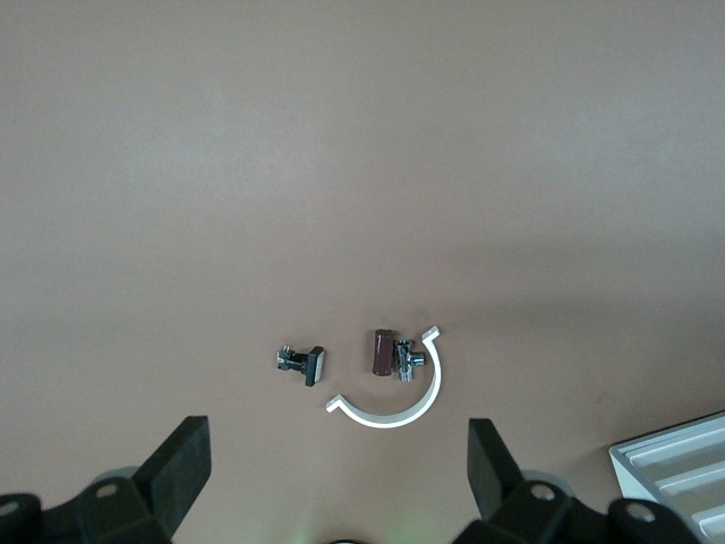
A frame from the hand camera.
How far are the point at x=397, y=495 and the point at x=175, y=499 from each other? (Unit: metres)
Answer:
It comes to 0.629 metres.
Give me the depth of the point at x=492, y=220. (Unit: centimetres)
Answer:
59.9 centimetres from the camera.
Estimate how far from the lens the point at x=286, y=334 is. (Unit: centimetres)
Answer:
Roughly 63.6 centimetres from the viewpoint.
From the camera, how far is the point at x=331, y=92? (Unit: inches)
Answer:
22.5 inches, roughly.
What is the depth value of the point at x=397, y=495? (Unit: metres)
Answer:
0.680 metres.
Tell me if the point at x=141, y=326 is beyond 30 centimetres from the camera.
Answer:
Yes.
